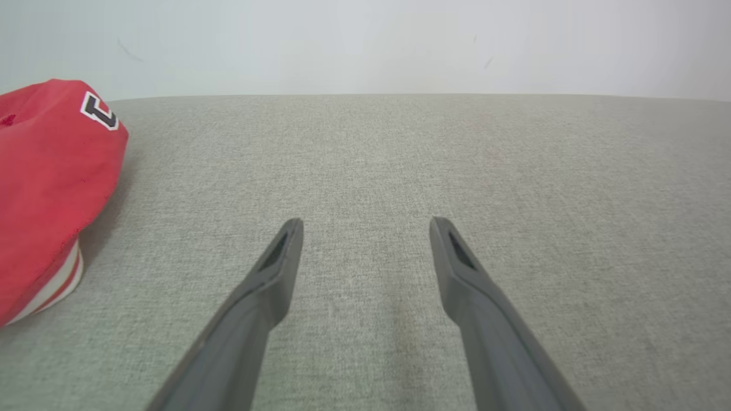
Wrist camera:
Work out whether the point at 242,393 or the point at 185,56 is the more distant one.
the point at 185,56
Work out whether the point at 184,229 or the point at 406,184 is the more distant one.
the point at 406,184
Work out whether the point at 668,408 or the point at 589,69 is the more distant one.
the point at 589,69
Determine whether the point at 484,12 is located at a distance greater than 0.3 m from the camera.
yes
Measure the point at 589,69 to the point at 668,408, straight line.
0.58 m
